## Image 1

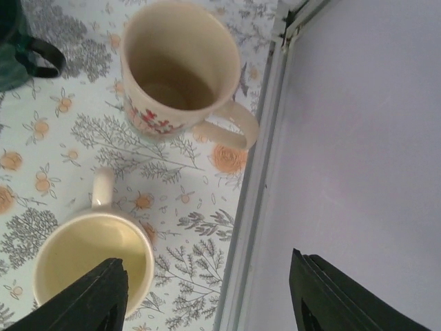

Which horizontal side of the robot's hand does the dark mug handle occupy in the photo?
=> left
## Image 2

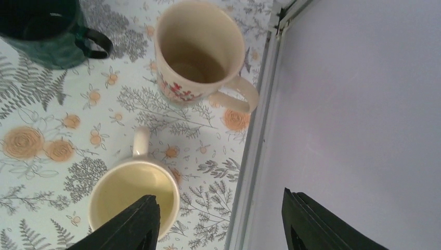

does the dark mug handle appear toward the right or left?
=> left
